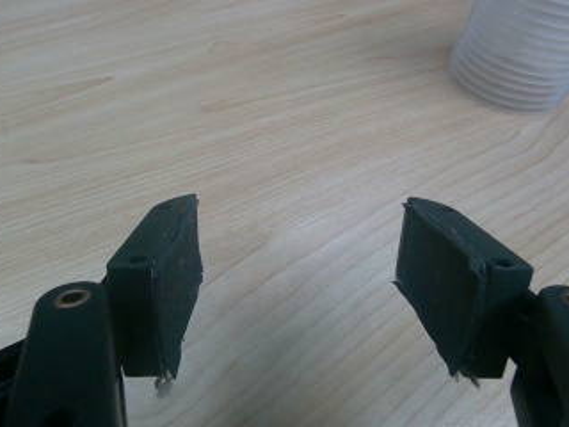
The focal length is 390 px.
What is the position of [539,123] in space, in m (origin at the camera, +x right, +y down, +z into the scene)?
(0.145, -0.051, 0.226)

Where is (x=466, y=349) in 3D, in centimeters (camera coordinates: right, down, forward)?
(3.6, 2.7, 7.9)

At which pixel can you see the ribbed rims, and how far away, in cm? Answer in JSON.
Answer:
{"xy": [523, 75], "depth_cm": 21.5}

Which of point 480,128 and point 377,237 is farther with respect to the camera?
point 480,128

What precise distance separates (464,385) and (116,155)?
6.93 inches

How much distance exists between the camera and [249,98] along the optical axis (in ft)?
0.73

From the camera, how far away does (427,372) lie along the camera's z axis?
0.13 metres

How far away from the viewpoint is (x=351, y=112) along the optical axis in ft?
0.72

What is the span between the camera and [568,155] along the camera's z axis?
210 mm

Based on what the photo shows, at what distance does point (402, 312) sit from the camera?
14.7cm

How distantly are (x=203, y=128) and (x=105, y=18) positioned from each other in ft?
0.47

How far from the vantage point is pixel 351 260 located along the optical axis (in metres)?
0.16

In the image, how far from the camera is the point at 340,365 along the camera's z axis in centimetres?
13.3

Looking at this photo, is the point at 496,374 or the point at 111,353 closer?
the point at 111,353

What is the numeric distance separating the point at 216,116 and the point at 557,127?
0.631ft

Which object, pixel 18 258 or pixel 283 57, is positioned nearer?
pixel 18 258

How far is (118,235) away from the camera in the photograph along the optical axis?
0.518ft

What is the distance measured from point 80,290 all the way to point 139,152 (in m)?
0.13
